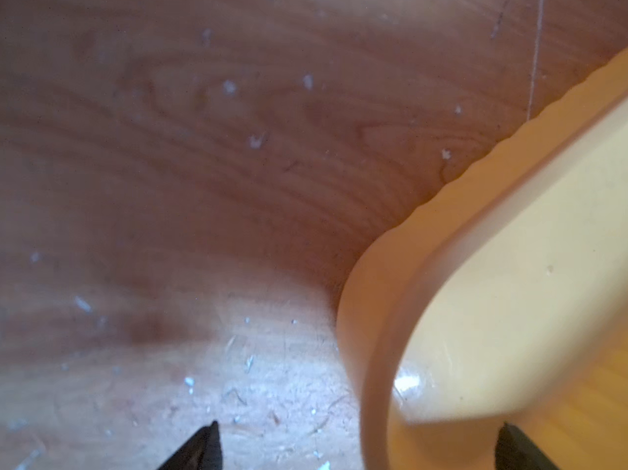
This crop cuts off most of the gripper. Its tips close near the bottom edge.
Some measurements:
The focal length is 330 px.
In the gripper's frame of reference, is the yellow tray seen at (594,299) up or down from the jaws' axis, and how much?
0.8 in down.

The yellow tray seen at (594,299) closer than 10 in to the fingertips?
Yes.

